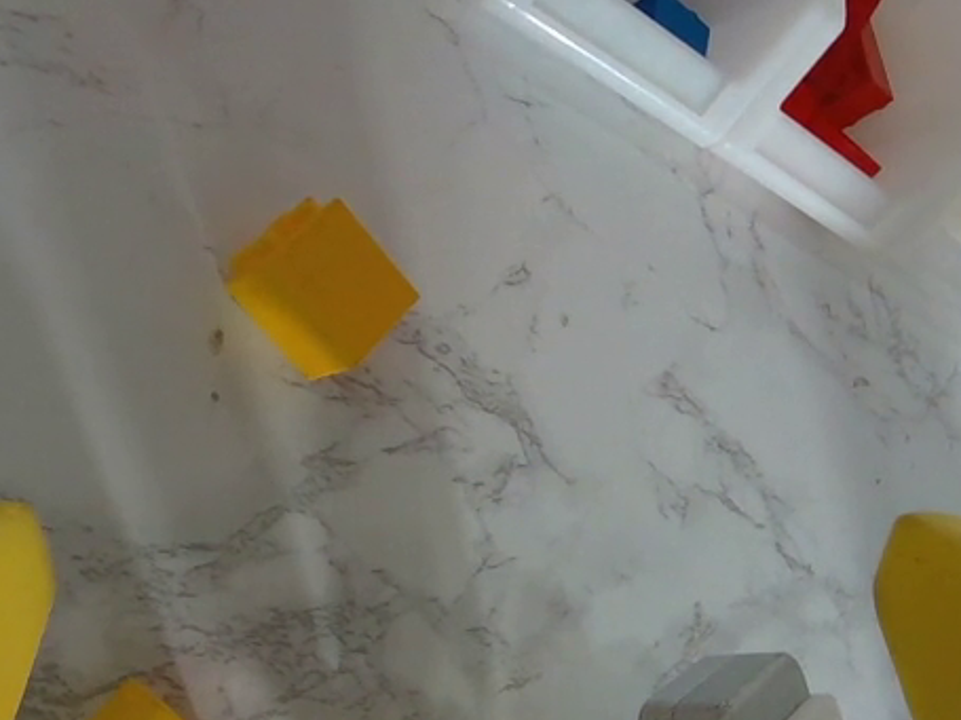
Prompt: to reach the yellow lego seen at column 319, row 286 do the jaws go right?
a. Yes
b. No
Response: b

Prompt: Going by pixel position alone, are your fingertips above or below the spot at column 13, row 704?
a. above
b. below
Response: a

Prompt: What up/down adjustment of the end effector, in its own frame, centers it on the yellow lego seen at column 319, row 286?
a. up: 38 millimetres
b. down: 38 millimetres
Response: b

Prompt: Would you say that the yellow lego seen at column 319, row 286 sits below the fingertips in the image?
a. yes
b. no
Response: b

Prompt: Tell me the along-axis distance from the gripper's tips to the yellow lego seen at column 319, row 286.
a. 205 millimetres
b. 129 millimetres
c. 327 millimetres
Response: b

